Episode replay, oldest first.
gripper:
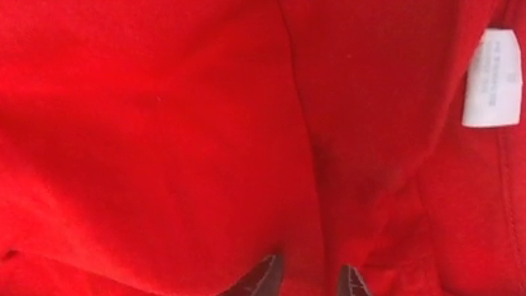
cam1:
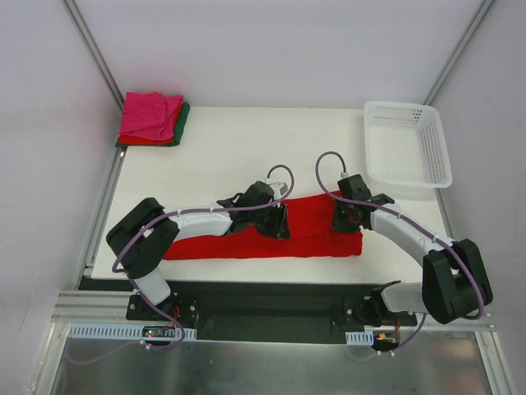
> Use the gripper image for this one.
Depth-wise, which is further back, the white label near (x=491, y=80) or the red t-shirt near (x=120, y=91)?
red t-shirt
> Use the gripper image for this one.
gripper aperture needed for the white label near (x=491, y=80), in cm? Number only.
1.4
